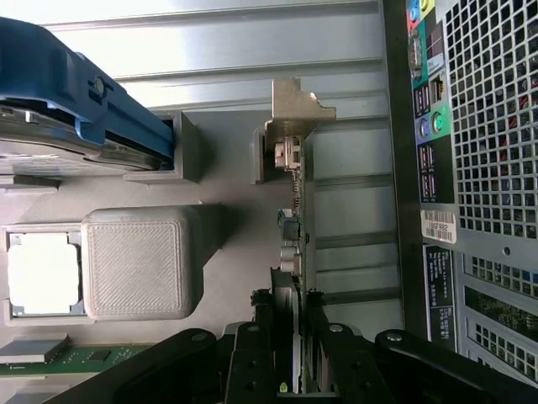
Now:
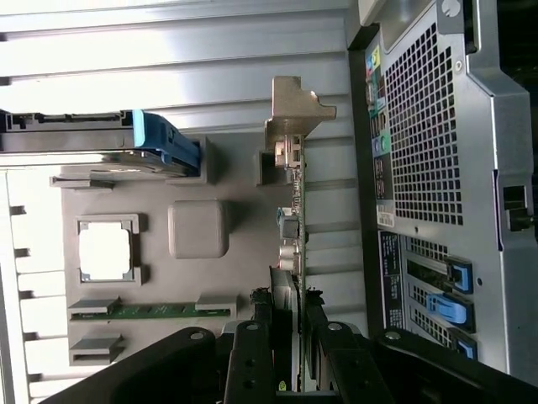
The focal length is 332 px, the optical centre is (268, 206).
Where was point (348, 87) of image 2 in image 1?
[382, 50]
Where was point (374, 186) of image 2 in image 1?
[418, 184]
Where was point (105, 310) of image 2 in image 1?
[42, 359]
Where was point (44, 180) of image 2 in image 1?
out of view
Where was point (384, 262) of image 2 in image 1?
[431, 288]
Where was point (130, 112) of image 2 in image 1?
out of view
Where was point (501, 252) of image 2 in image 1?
out of view
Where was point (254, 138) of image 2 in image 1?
[253, 119]
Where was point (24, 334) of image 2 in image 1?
out of view
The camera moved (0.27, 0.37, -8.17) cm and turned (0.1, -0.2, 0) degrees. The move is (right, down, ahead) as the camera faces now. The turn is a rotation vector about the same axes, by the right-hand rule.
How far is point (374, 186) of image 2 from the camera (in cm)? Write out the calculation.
Match in image 1: (418, 184)
Lens distortion: small
Corrected for the turn = (418, 184) rotated by (-0.1, 0.2, 0) degrees = (419, 185)
Shift in x = 419 - 374 = 45 px
Pixels from centre = 419 - 268 = 151 px
Depth = (focal length * move right - pixels from centre * move ahead) / shift = (332 * 0.27 - 151 * (-8.17)) / 45 = (89.64 - (-1233.67)) / 45 = 1323.31 / 45 = 29.4 cm
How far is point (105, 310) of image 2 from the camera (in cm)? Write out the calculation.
Match in image 1: (42, 359)
Lens distortion: small
Corrected for the turn = (42, 359) rotated by (-0.1, 0.2, 0) degrees = (44, 359)
Shift in x = 44 - 105 = -61 px
Pixels from centre = 44 - 268 = -224 px
Depth = (focal length * move right - pixels from centre * move ahead) / shift = (332 * 0.27 - (-224) * (-8.17)) / (-61) = (89.64 - 1830.08) / (-61) = -1740.44 / (-61) = 28.5 cm
